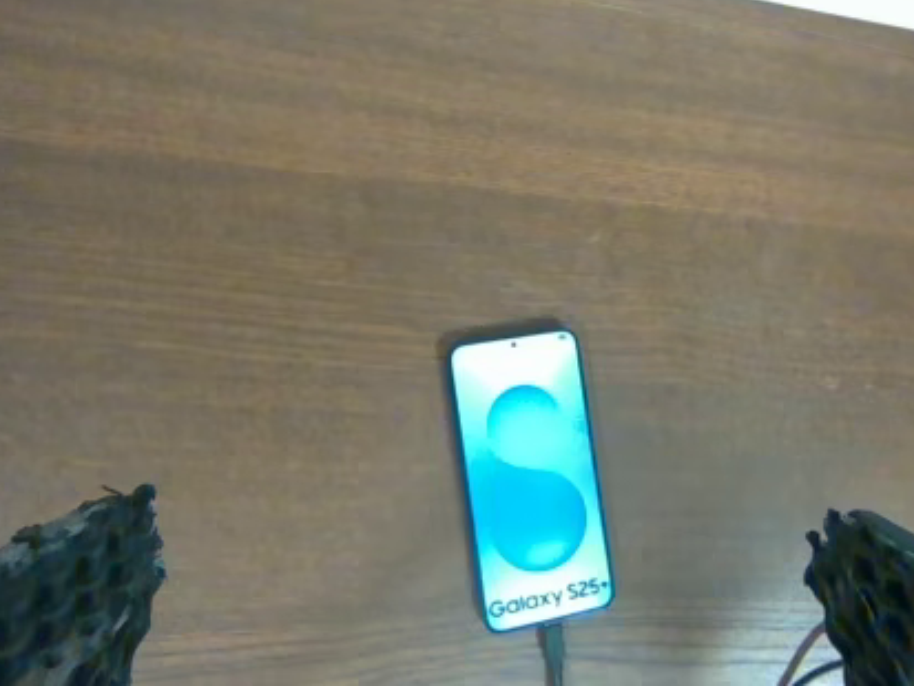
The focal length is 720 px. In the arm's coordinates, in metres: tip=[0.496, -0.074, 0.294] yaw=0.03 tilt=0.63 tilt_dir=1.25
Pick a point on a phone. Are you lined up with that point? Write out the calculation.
Phone: pixel (516, 368)
Where the gripper would land if lowered vertically: (360, 423)
Gap right in the image ≈ 0.083 m
Gap up in the image ≈ 0.031 m
Image right, in the arm's axes = (cos(yaw), sin(yaw)) = (cos(0.03), sin(0.03)) = (1.000, 0.030)
Image up, in the arm's axes = (-sin(yaw), cos(yaw)) = (-0.030, 1.000)
Move = gap right × image right + gap up × image up = 0.083 × (1.000, 0.030) + 0.031 × (-0.030, 1.000) = (0.082, 0.033) m
Target = tip + move = (0.496, -0.074) + (0.082, 0.033) = (0.578, -0.041) m
Length of the move = √(0.082² + 0.033²) = 0.088 m
Lined up (within 0.02 m)? 0.088 ≥ 0.02, so no
